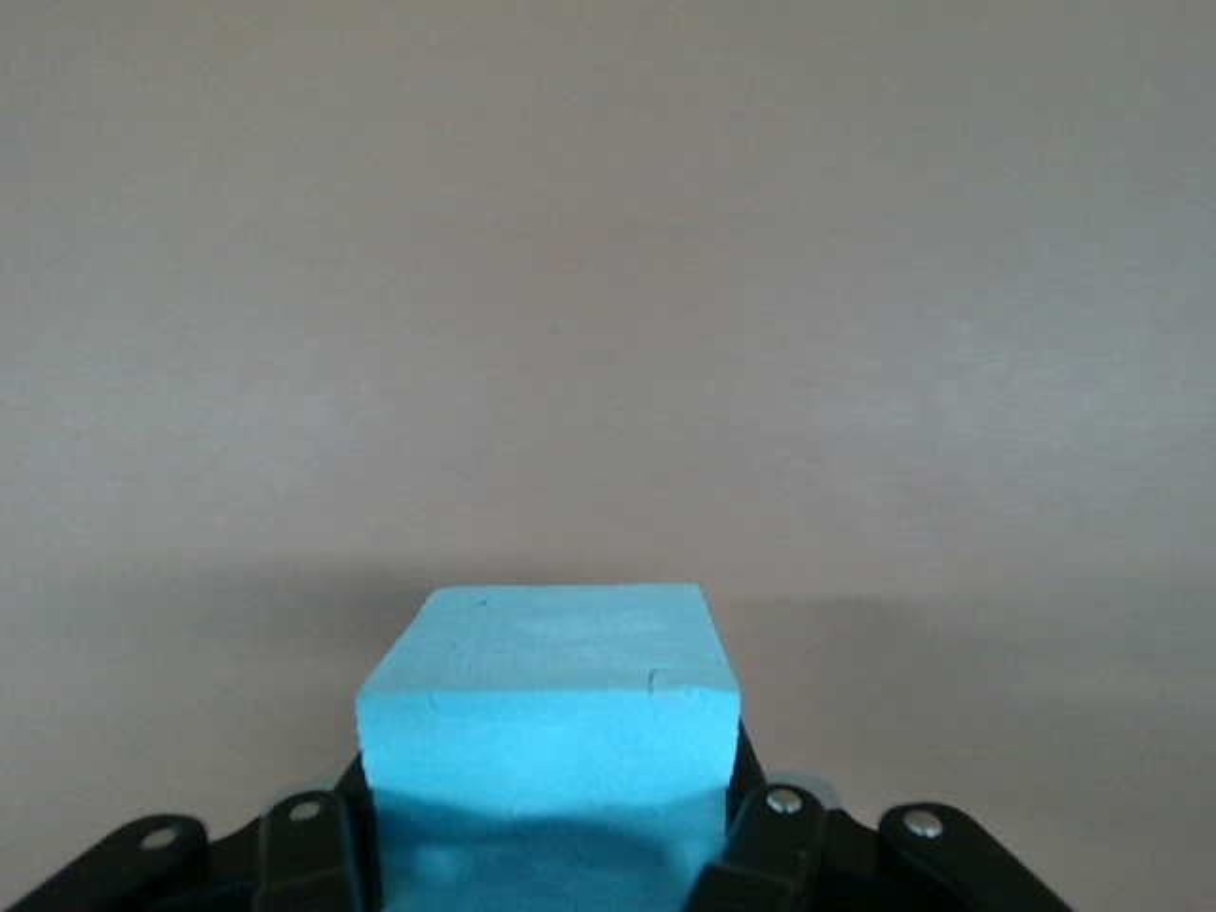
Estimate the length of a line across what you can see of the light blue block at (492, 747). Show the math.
Physical span: about 6.3 cm
Edges: (361, 747), (734, 747)
Span in pixels = 734 - 361 = 373 px
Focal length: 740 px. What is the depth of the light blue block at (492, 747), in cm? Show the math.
Depth = focal length * physical span / span in pixels = 740 * 6.3 / 373 = 12.5 cm
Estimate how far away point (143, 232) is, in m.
0.321
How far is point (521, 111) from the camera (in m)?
0.304
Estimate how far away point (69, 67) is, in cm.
32.9
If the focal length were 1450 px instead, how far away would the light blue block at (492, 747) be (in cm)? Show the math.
Depth = focal length * physical span / span in pixels = 1450 * 6.3 / 373 = 24.5 cm
